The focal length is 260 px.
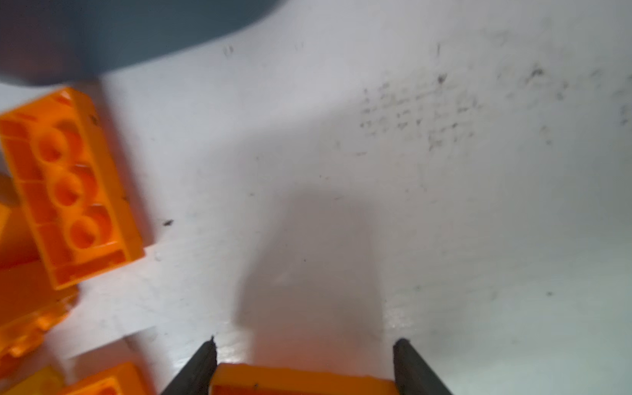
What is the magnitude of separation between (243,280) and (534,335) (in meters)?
0.122

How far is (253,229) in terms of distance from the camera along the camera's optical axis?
0.346ft

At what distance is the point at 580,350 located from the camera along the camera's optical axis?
10.9 cm

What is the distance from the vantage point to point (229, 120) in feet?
0.341

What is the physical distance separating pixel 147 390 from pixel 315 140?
0.125 m

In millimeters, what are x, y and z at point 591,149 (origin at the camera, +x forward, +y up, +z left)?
(107, 17, -108)

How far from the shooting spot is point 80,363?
0.107 meters

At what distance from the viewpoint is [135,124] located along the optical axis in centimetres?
10.4

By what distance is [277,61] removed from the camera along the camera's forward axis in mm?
104

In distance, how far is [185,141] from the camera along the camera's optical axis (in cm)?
10.4

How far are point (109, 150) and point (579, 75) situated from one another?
191 mm

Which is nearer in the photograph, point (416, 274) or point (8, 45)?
point (8, 45)

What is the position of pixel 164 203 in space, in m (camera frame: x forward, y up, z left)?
(0.105, -0.002, 0.064)

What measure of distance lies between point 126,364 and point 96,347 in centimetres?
1.9

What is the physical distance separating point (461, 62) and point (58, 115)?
15.8 cm

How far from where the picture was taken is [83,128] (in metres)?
0.092

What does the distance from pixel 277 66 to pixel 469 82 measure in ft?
0.248

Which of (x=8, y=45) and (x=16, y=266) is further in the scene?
(x=16, y=266)

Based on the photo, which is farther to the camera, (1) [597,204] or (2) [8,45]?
(1) [597,204]

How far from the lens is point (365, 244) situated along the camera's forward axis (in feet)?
0.349

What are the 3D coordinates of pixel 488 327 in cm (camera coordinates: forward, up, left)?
(10.8, -5.1, -7.1)
